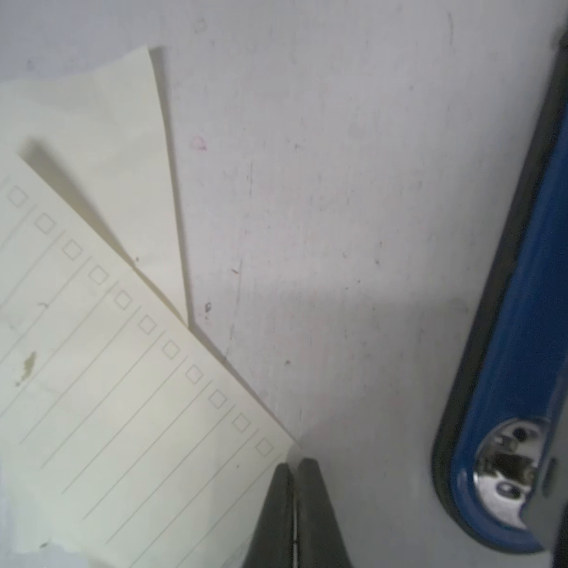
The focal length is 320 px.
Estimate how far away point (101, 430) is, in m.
0.096
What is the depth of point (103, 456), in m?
0.097
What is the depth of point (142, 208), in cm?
9.6
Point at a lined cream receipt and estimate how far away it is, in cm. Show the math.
Location: (144, 448)
Edges: (5, 461), (168, 308)
Size in pixels = √((168 − 5)² + (461 − 308)²) = 224 px
Real size ≈ 6.8 cm
Depth = focal length × real size / size in pixels = 320 × 6.8 / 224 = 9.7 cm
